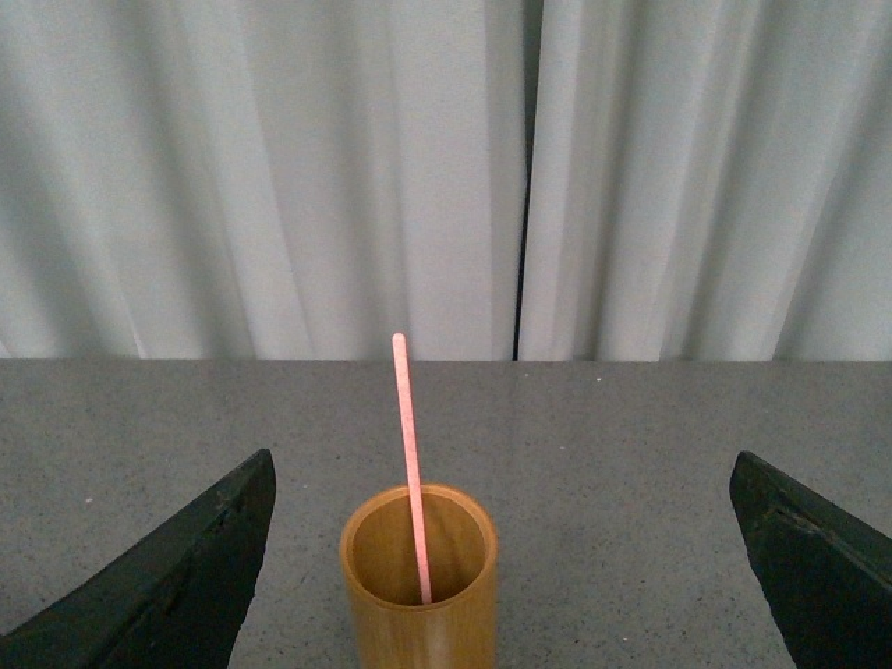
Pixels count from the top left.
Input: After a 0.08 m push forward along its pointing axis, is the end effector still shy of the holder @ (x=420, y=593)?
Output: Yes.
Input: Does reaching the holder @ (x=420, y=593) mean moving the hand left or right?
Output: Left.
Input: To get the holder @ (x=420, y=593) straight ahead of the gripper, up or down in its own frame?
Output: Down.
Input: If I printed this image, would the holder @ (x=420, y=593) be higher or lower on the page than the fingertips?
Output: Lower.
